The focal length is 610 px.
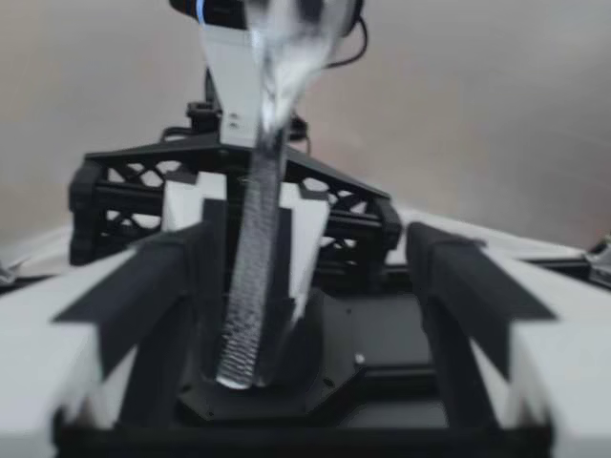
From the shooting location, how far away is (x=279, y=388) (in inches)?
20.60

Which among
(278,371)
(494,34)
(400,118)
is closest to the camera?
(278,371)

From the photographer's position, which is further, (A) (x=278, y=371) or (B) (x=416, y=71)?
(B) (x=416, y=71)

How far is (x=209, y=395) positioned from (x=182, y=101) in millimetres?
341

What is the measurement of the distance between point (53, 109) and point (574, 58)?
549 millimetres

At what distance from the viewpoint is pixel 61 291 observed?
7.9cm

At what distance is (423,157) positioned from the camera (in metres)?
0.789

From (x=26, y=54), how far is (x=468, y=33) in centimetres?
46.4

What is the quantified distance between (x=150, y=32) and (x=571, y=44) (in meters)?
0.436

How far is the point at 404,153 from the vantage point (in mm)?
800

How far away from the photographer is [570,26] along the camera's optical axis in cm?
61.9

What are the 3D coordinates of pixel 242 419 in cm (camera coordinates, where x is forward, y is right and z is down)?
(49.9, -5.0, 14.9)

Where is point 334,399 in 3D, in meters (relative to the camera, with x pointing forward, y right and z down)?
(0.533, 0.028, 0.142)

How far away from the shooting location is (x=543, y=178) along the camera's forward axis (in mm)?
718

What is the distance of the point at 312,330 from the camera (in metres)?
0.519

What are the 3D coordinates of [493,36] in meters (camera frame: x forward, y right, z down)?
(0.657, 0.206, -0.218)

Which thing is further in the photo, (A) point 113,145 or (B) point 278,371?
(A) point 113,145

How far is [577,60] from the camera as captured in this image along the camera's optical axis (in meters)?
0.634

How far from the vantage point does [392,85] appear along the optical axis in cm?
75.4

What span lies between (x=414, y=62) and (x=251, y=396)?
1.423ft

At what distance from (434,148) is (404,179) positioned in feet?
0.219

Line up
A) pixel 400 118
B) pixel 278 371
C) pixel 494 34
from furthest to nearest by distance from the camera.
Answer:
pixel 400 118 → pixel 494 34 → pixel 278 371

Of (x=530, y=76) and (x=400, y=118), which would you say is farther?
(x=400, y=118)
